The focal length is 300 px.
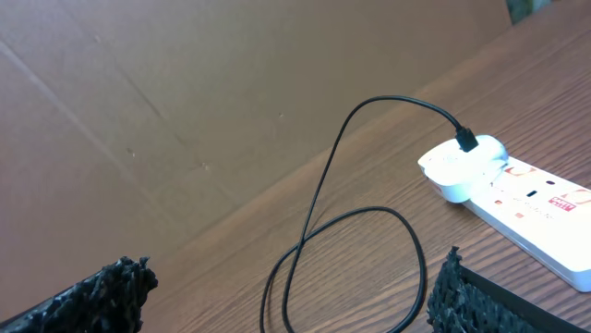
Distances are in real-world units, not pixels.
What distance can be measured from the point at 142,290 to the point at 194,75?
532mm

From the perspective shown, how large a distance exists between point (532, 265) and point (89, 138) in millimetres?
701

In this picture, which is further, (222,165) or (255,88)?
(222,165)

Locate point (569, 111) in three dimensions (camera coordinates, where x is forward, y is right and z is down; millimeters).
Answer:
(329, 306, -59)

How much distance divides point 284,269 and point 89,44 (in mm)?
515

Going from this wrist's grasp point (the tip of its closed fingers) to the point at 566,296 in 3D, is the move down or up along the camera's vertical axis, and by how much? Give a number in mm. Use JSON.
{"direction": "down", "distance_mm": 55}

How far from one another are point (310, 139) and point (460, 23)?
362mm

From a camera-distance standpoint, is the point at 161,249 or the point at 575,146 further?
the point at 161,249

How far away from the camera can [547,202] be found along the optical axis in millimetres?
235

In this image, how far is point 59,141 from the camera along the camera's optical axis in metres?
0.585

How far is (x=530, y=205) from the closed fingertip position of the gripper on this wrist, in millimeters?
242

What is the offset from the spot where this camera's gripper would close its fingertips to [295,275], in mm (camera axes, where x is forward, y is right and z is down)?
(287, 3, 105)

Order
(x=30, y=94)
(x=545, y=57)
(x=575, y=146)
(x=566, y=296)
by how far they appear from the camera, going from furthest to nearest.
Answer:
1. (x=30, y=94)
2. (x=545, y=57)
3. (x=575, y=146)
4. (x=566, y=296)

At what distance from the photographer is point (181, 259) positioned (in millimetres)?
626

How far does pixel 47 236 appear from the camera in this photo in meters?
0.655

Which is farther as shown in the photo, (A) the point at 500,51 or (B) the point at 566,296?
(A) the point at 500,51

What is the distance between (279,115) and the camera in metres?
0.603

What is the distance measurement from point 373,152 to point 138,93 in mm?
447

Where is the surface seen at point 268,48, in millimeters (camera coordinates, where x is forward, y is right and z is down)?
(556, -46, -216)

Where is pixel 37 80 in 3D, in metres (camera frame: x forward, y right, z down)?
(0.543, -0.467, -0.155)

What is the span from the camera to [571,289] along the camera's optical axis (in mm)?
206

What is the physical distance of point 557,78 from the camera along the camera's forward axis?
0.382 meters

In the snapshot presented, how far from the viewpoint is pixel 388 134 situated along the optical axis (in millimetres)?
526

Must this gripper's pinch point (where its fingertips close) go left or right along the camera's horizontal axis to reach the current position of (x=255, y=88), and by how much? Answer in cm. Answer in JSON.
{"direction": "left", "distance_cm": 7.2}

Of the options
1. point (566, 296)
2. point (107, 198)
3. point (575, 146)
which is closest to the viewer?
point (566, 296)

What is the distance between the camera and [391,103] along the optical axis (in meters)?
0.602

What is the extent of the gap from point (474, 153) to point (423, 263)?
114mm
